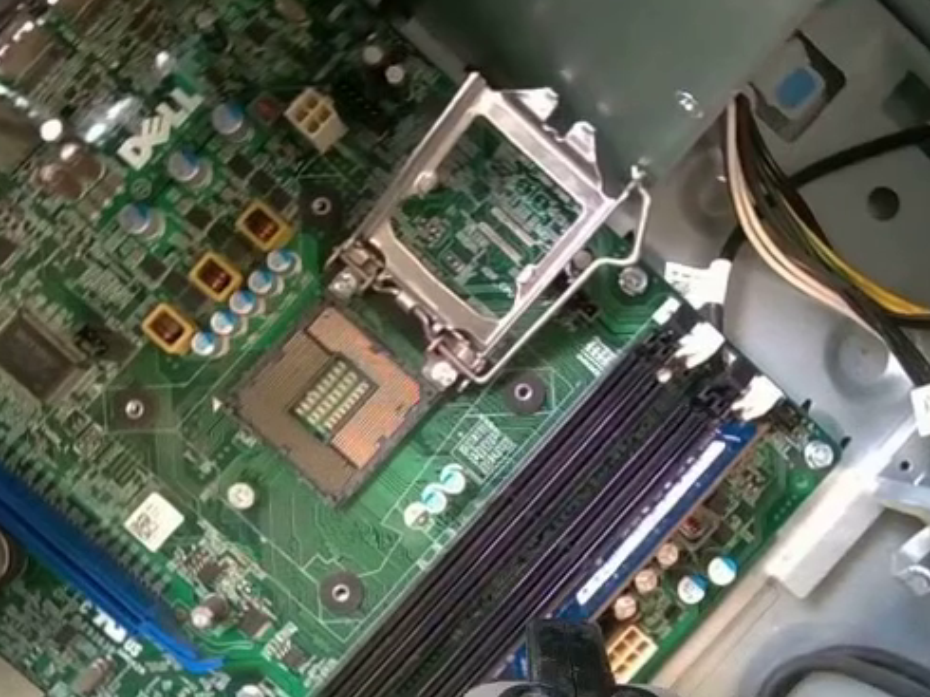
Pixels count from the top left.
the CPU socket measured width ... 41 mm.
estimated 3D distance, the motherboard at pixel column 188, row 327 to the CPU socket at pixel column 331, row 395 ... 41 mm.
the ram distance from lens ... 186 mm.
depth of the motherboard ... 196 mm.
